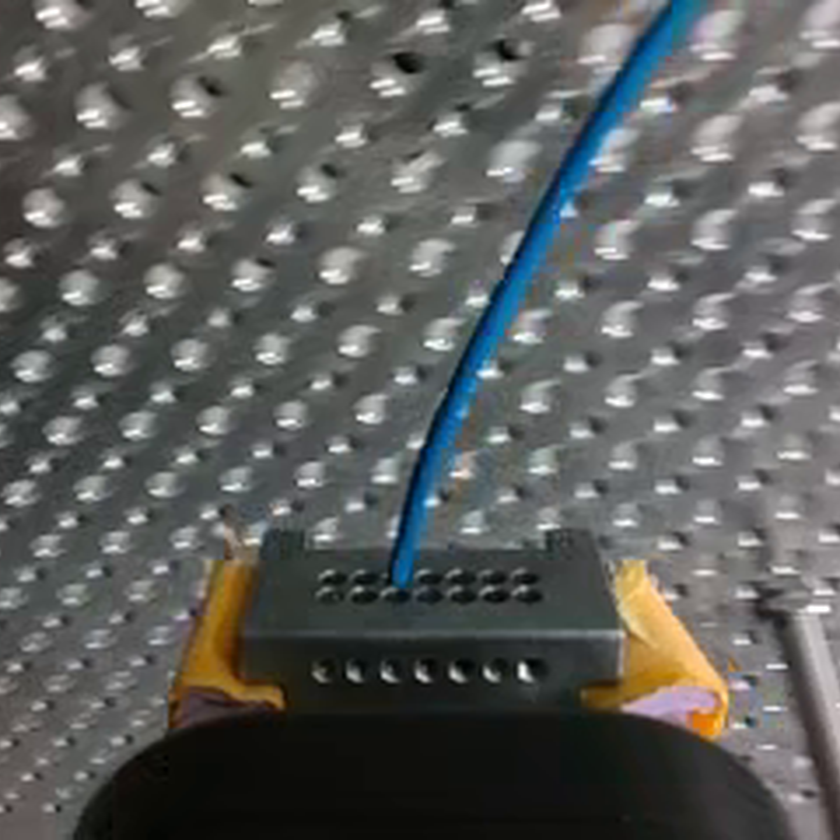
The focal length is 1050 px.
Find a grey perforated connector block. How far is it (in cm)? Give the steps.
Pixel: (495, 638)
Endpoints: (243, 621), (617, 621)
Size in the image = 617 − 243 = 374 px
True size ≈ 4.0 cm
Distance = focal length × true size / size in the image = 1050 × 4.0 / 374 = 11.2 cm
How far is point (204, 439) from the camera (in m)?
0.266
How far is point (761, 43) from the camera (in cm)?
19.5
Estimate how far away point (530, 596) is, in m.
0.118
